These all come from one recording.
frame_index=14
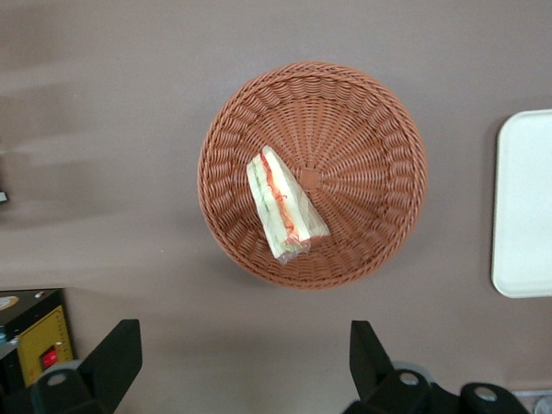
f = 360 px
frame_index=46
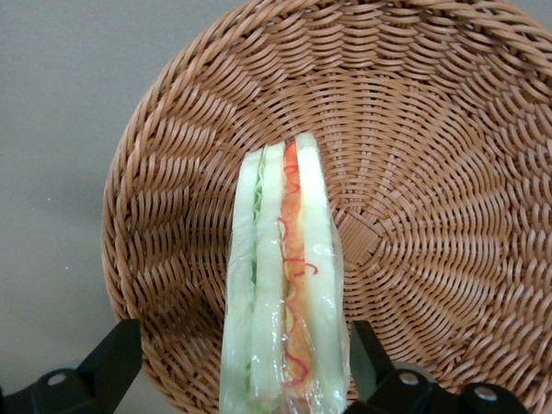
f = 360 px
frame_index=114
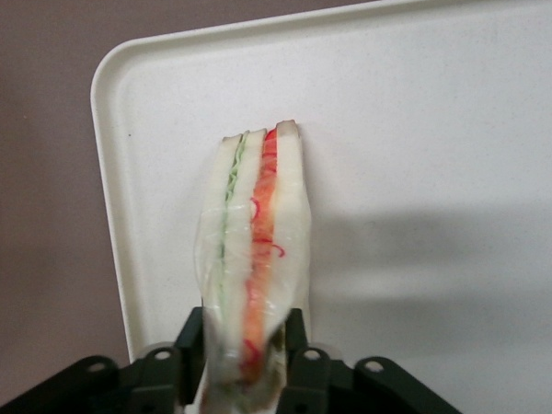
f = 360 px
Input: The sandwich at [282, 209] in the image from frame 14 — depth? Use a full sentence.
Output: The z-distance from the camera to the sandwich at [282, 209] in the image from frame 14 is 42.0 centimetres.
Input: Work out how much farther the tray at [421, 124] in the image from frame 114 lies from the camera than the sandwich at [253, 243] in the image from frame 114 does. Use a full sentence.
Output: The camera's distance to the tray at [421, 124] in the image from frame 114 is greater than its distance to the sandwich at [253, 243] in the image from frame 114 by 4.5 centimetres.
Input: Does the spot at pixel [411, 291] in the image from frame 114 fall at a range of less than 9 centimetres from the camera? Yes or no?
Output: No.
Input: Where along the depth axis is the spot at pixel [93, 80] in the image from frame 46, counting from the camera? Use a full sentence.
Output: Judging by eye, the spot at pixel [93, 80] in the image from frame 46 is 23.8 centimetres from the camera.
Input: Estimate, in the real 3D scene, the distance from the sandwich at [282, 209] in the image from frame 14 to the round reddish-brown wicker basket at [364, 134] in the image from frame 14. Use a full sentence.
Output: The straight-line distance between the sandwich at [282, 209] in the image from frame 14 and the round reddish-brown wicker basket at [364, 134] in the image from frame 14 is 16.3 centimetres.
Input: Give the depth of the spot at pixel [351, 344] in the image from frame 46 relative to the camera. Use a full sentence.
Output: From the lens, the spot at pixel [351, 344] in the image from frame 46 is about 14.4 centimetres away.
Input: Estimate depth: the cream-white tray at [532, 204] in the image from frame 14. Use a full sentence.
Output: The depth of the cream-white tray at [532, 204] in the image from frame 14 is 50.3 centimetres.
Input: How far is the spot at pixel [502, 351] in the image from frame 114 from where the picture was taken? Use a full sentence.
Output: The estimated depth of the spot at pixel [502, 351] in the image from frame 114 from the camera is 21.2 centimetres.
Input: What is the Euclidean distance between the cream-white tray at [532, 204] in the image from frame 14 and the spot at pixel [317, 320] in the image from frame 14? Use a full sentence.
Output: The spot at pixel [317, 320] in the image from frame 14 lies at a distance from the cream-white tray at [532, 204] in the image from frame 14 of about 35.4 centimetres.
